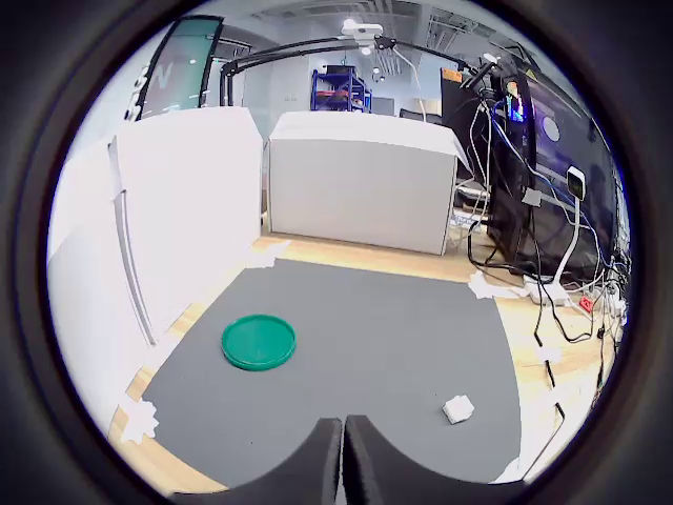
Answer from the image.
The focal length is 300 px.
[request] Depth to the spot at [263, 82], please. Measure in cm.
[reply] Roughly 352.8 cm.
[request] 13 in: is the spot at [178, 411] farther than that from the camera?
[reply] no
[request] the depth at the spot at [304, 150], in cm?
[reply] Roughly 49.3 cm from the viewpoint.
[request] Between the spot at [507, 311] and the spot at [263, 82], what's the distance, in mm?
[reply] roughly 4465 mm
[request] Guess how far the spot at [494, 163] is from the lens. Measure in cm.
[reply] The spot at [494, 163] sits about 51.9 cm away.
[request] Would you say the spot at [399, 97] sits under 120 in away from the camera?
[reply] no
